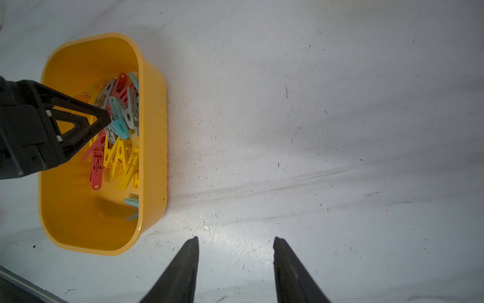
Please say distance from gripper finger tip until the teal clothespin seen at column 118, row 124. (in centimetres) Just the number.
24.6
